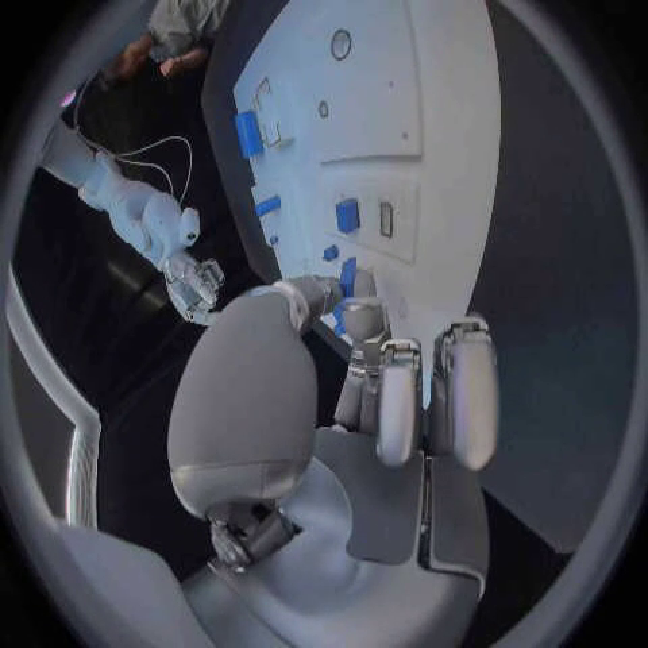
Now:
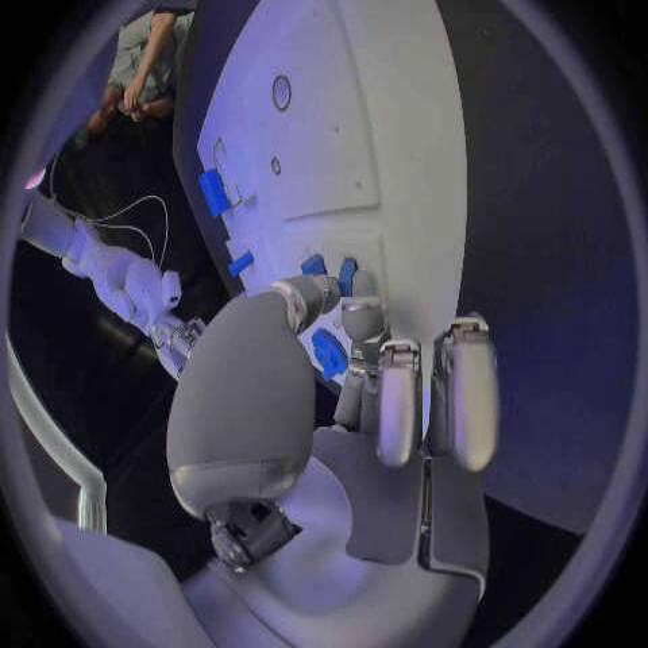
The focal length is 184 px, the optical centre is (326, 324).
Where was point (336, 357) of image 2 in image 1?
hidden
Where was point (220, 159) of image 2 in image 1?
[262, 99]
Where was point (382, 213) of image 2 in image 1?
[423, 166]
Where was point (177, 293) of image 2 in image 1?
[195, 231]
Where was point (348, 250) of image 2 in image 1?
[385, 197]
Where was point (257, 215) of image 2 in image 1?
[292, 157]
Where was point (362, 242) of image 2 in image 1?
[399, 191]
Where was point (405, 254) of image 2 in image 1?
[439, 208]
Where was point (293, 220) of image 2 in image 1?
[331, 164]
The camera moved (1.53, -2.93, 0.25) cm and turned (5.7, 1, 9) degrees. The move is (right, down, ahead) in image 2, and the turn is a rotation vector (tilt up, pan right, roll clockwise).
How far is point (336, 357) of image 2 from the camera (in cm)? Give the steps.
In image 1: hidden, so can't triangulate
Depth ≈ 23.1 cm
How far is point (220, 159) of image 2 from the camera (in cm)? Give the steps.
In image 1: (262, 99)
Lens distortion: too large to triangulate
Depth ≈ 17.0 cm
